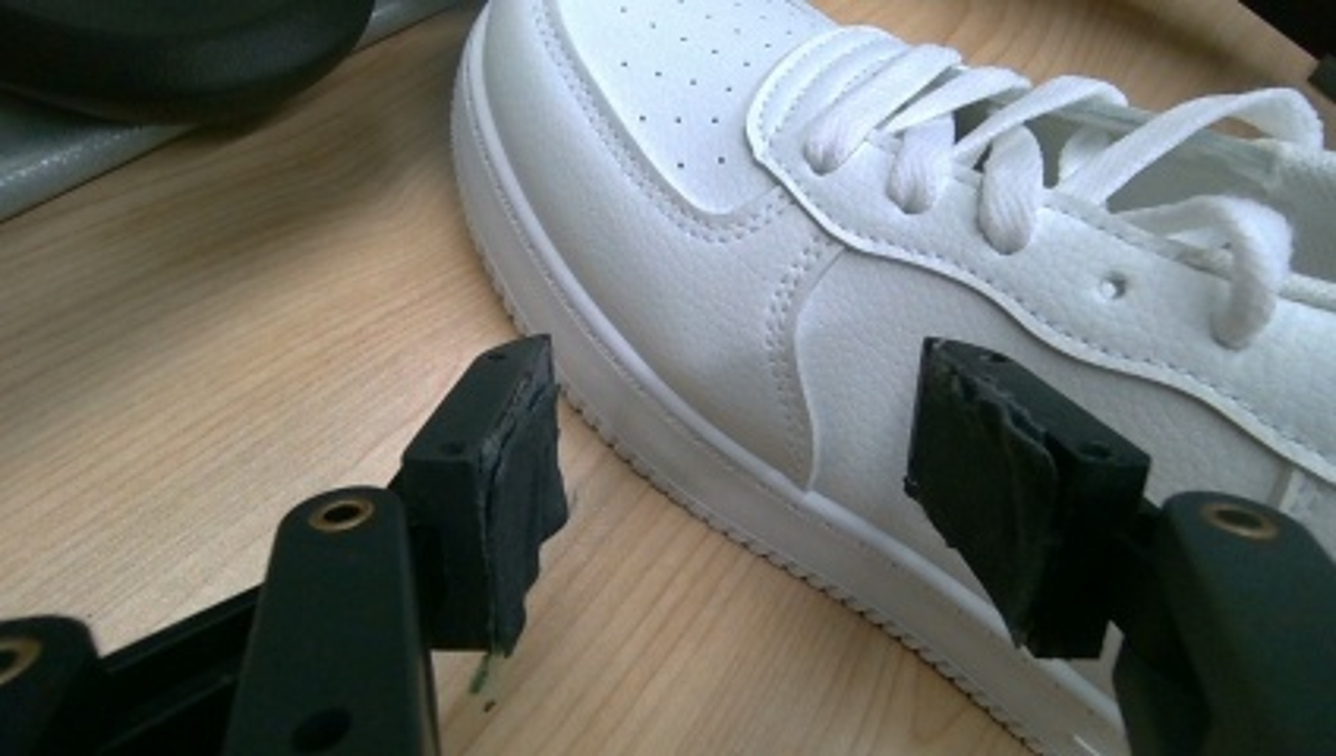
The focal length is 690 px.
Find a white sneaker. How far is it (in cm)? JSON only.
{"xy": [745, 218], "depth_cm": 12.1}
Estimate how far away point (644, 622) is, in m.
0.14
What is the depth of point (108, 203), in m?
0.15
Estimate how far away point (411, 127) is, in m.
0.18
